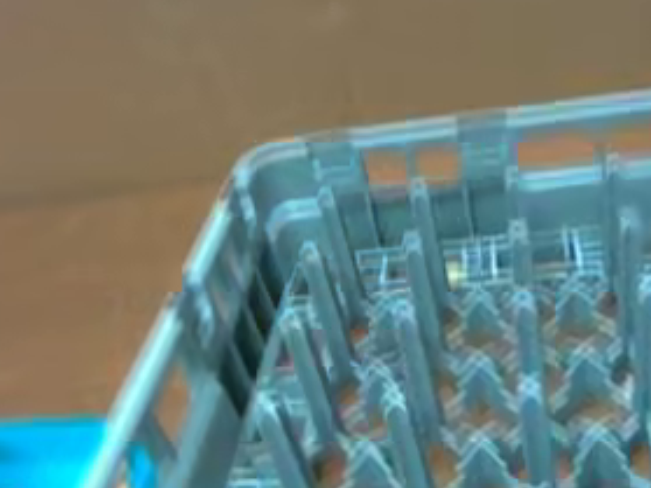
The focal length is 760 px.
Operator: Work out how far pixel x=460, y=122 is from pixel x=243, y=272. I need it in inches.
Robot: 6.1 in.
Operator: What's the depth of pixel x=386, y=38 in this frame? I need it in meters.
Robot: 0.611 m.
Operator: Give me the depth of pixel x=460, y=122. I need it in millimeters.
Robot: 452 mm.
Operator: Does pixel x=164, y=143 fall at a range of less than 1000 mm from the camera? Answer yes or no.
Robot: Yes.
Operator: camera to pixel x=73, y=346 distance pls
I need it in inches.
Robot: 21.5 in.
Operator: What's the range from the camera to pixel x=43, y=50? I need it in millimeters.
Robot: 677 mm.
